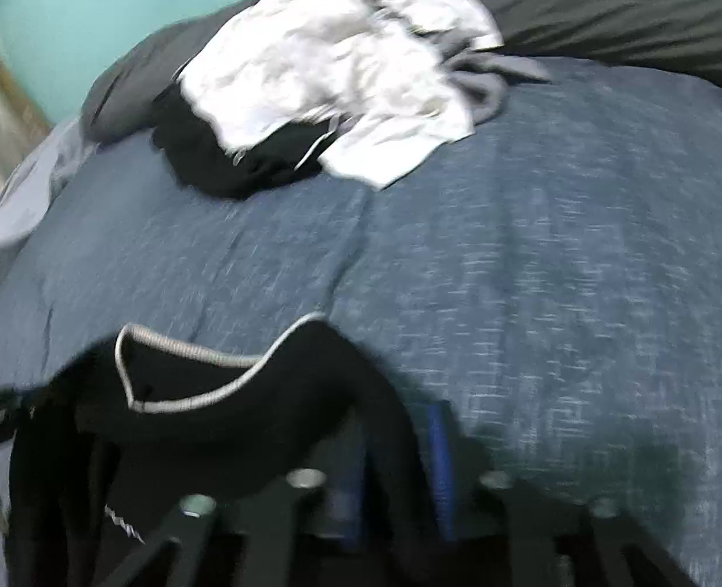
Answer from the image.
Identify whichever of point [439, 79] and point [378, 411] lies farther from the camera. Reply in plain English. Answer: Point [439, 79] is deeper.
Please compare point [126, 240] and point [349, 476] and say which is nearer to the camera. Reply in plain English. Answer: The nearer one is point [349, 476].
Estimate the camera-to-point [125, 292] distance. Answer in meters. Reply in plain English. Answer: I'd say 0.320 m.
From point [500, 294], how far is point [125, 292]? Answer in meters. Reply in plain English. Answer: Roughly 0.355 m in a straight line.
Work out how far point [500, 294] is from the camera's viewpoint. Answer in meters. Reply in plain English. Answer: Close to 0.191 m.
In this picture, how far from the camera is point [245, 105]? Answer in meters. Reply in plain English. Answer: The camera is 0.351 m from point [245, 105].
